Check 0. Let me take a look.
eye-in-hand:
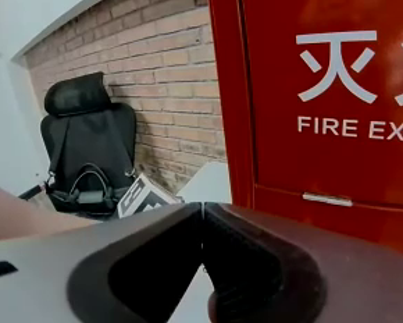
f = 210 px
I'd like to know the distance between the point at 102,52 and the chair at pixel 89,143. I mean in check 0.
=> 17.0 inches
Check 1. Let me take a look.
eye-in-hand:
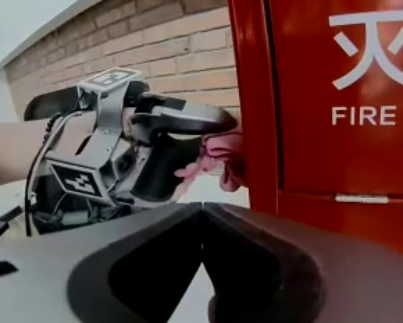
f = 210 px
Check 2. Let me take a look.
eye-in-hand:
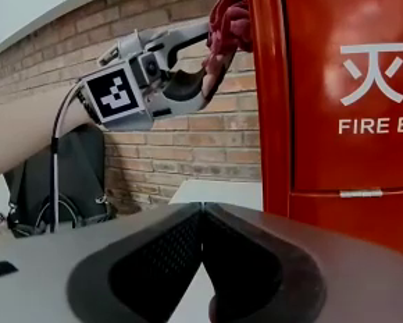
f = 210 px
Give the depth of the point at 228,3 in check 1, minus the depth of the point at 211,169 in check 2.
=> -24.9 inches
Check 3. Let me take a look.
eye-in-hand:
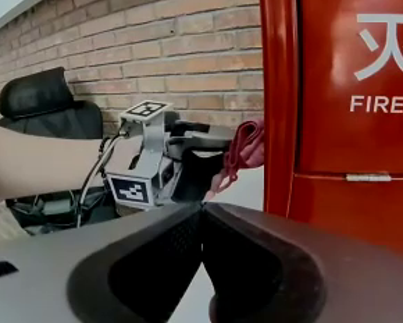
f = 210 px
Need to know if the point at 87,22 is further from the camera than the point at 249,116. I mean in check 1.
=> yes
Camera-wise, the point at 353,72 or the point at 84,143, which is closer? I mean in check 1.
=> the point at 353,72
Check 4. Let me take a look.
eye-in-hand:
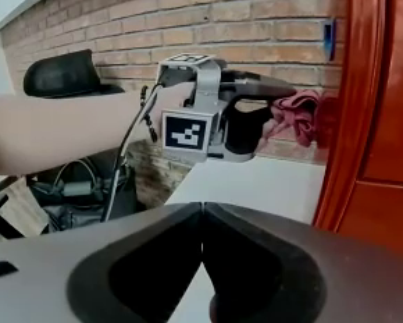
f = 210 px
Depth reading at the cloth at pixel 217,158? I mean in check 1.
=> 7.7 inches
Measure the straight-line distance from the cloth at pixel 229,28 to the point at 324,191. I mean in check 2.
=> 7.2 inches
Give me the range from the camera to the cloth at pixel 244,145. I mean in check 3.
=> 10.3 inches
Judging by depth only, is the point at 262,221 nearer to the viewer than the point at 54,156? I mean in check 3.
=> yes
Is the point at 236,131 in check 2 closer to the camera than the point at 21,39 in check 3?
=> yes
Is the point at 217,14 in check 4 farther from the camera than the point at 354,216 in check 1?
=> yes
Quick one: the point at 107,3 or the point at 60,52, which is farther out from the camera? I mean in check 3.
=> the point at 60,52
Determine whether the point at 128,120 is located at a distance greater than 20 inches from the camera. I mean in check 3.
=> no
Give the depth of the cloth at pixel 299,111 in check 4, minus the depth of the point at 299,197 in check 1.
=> 3.2 inches
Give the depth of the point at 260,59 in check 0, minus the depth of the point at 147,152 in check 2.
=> -26.8 inches
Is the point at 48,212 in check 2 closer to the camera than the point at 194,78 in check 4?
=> no
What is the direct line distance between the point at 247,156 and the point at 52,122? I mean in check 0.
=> 41.8 inches
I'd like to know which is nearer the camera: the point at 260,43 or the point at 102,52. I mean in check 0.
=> the point at 260,43
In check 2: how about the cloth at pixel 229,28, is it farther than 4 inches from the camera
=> yes
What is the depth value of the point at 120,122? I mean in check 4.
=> 9.6 inches
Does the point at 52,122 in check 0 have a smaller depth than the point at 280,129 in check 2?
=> no
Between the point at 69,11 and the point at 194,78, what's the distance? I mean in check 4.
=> 35.7 inches
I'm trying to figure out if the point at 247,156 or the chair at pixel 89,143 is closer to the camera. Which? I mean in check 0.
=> the point at 247,156
